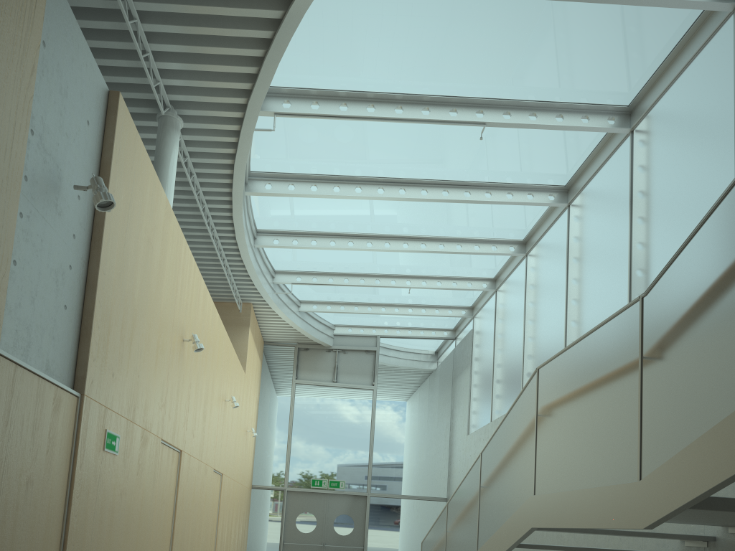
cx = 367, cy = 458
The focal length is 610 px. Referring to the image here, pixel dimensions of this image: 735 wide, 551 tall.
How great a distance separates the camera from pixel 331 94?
650cm

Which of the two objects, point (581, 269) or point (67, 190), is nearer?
point (67, 190)

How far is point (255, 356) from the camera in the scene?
13.3m

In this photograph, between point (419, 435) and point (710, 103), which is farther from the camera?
point (419, 435)

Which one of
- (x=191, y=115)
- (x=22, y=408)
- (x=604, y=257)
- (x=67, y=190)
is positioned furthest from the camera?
(x=604, y=257)

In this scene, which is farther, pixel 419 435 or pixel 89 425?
pixel 419 435

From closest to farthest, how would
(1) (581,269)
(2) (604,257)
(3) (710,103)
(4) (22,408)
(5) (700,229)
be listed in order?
(5) (700,229), (4) (22,408), (3) (710,103), (2) (604,257), (1) (581,269)

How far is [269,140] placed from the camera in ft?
24.1

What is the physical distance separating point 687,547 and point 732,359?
3.21 m

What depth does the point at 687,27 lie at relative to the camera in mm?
5649

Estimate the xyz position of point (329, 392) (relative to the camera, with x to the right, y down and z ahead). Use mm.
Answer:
(-919, -1607, 14869)

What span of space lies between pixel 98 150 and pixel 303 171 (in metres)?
4.55

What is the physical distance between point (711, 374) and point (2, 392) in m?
3.24

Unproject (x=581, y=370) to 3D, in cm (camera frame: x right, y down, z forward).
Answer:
(140, -57, 399)

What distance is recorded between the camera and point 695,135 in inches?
221

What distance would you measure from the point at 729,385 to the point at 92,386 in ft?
11.8

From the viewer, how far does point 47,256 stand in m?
3.35

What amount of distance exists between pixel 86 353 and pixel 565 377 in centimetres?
318

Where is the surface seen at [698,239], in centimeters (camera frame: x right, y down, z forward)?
(153, -101, 281)

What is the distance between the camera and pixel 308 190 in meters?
8.21

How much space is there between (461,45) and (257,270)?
5.28m

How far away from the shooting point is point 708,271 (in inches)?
107

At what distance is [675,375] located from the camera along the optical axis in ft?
9.55
